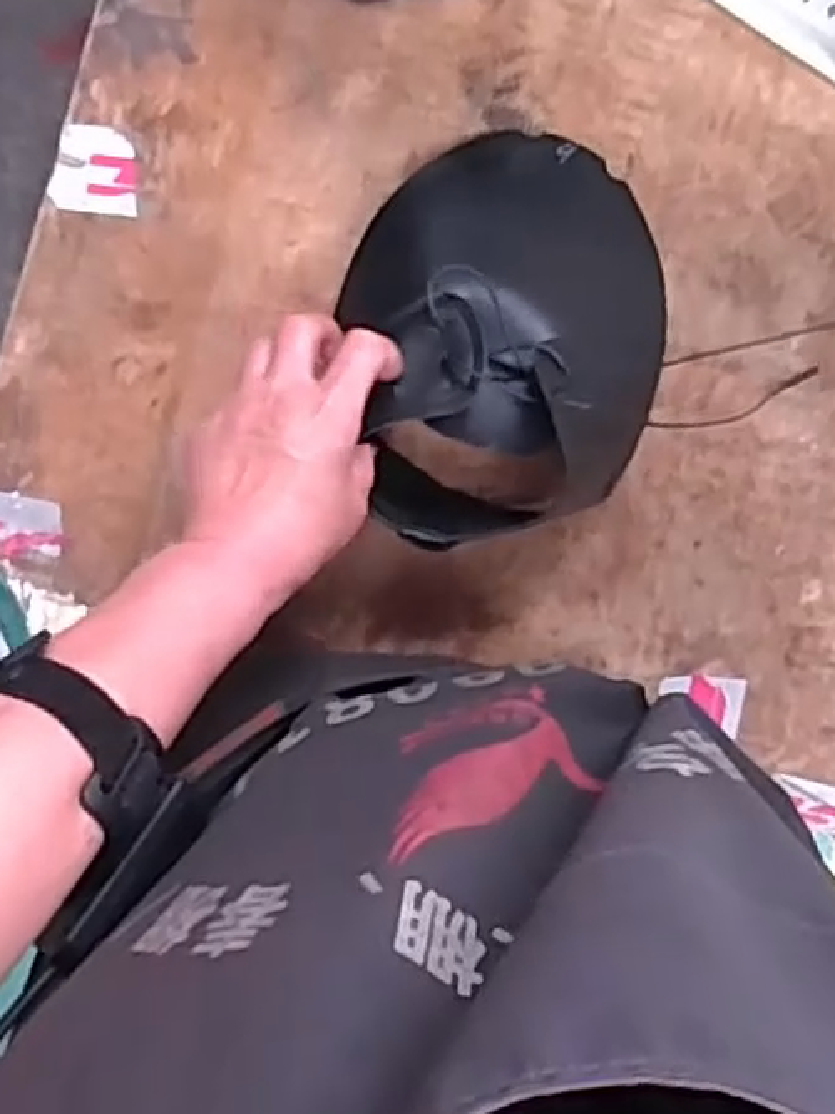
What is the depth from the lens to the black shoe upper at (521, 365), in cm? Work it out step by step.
Edges: (497, 131), (497, 535)
Physical size across the view ~ 21.4 cm
Size in the image = 535 - 131 = 404 px
Focal length ~ 1090 px
Distance from the camera = focal length * physical size / size in the image = 1090 * 21.4 / 404 = 57.7 cm
